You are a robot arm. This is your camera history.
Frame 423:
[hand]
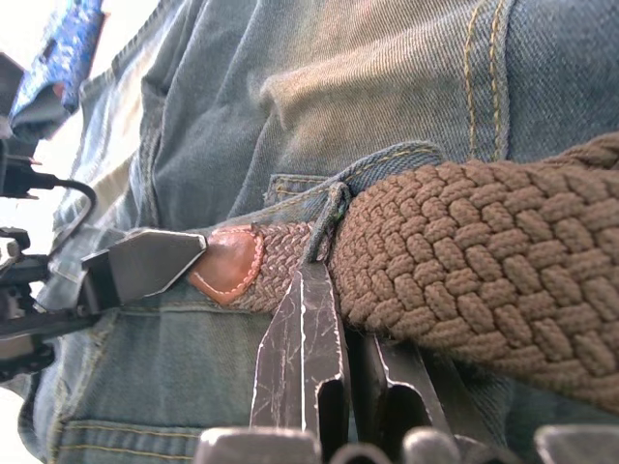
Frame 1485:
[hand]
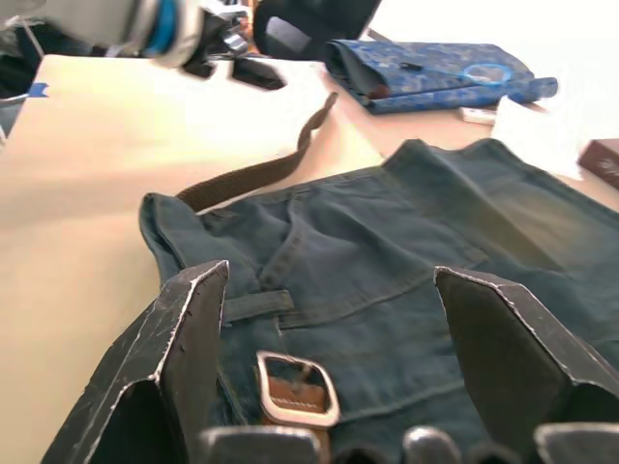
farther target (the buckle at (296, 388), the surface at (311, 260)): the surface at (311, 260)
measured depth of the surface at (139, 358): 6.0 centimeters
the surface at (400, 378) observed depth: 22.2 centimeters
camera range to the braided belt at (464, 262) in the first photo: 5.9 centimeters
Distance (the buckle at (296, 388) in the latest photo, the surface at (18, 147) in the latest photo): 37.1 centimeters
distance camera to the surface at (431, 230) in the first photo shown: 6.3 centimeters
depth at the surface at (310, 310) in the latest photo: 24.7 centimeters
